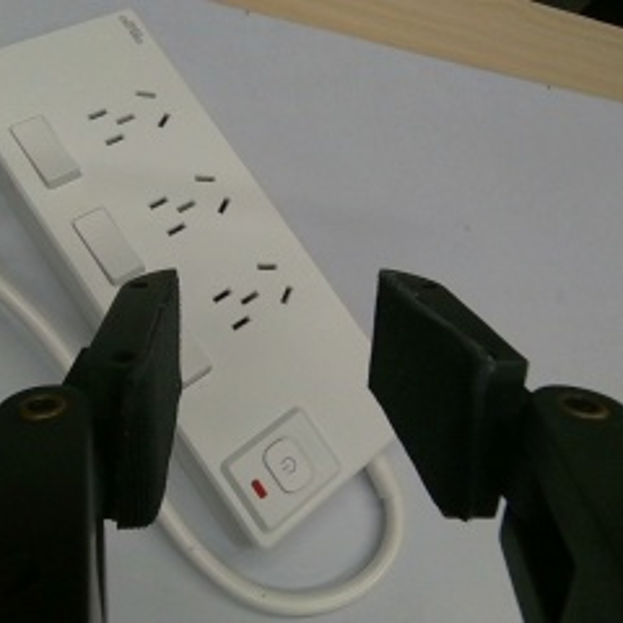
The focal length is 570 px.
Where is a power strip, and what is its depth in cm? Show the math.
Position in the image: (79, 110)
Edge pixels: (34, 39), (333, 489)
Apparent span = sqrt((333 - 34)^2 + (489 - 39)^2) = 540 px
True span ≈ 21.2 cm
Distance = focal length * true span / apparent span = 570 * 21.2 / 540 = 22.4 cm
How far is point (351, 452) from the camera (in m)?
0.210
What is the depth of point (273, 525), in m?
0.192
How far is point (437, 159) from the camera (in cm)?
30.3
